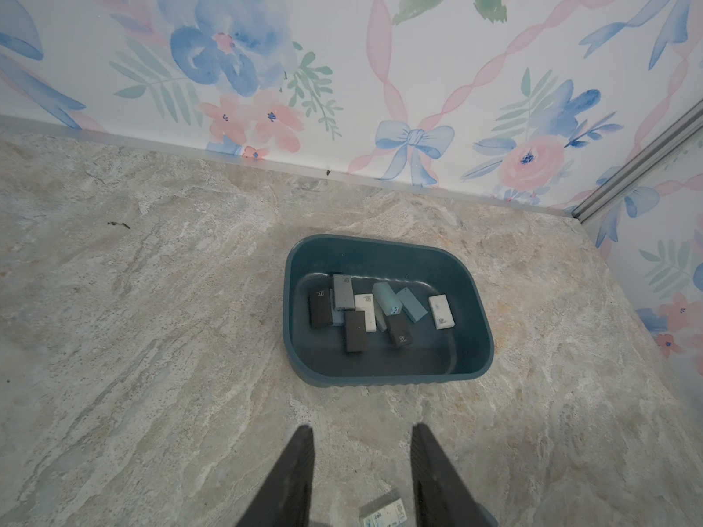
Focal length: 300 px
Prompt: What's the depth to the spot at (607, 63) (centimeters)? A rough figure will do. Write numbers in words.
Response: forty-five centimetres

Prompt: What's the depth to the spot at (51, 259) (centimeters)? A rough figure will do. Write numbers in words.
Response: thirty-two centimetres

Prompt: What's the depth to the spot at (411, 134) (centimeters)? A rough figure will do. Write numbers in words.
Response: fifty-one centimetres

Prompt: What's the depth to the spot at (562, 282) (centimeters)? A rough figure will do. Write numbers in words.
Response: fifty-four centimetres

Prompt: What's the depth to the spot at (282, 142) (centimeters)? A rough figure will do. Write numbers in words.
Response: forty-nine centimetres

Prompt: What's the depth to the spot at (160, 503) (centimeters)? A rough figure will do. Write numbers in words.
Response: twenty-five centimetres

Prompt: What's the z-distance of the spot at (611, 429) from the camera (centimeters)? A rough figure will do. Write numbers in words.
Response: forty centimetres

